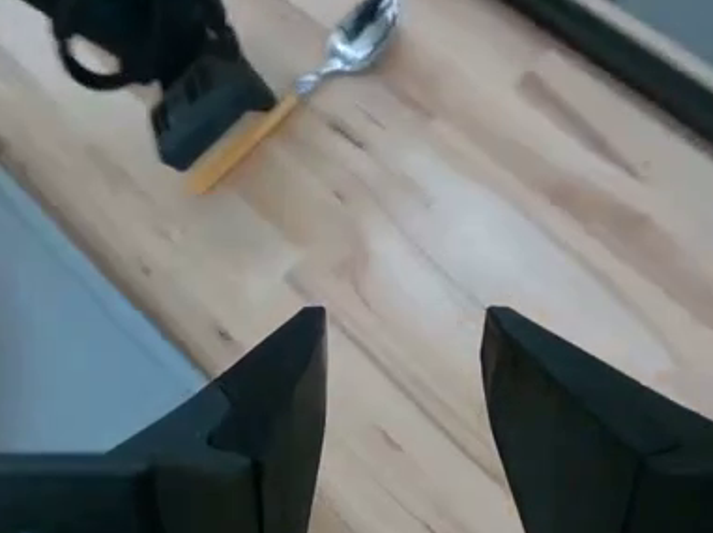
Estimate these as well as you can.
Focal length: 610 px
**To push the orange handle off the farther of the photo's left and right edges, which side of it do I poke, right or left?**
left

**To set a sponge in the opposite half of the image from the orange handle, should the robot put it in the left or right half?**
right

